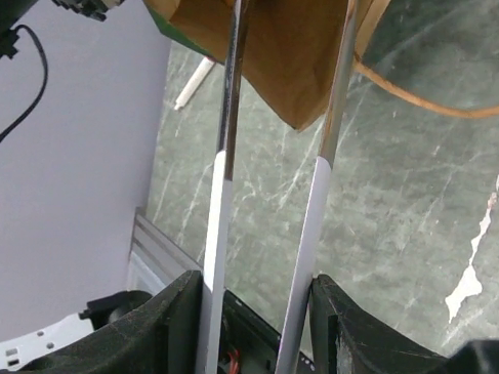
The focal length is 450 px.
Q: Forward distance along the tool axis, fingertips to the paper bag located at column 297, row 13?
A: around 0.201m
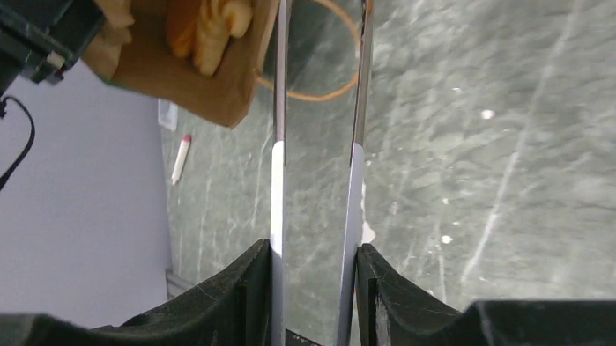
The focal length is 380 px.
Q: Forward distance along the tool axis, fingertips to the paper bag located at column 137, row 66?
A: around 0.239m
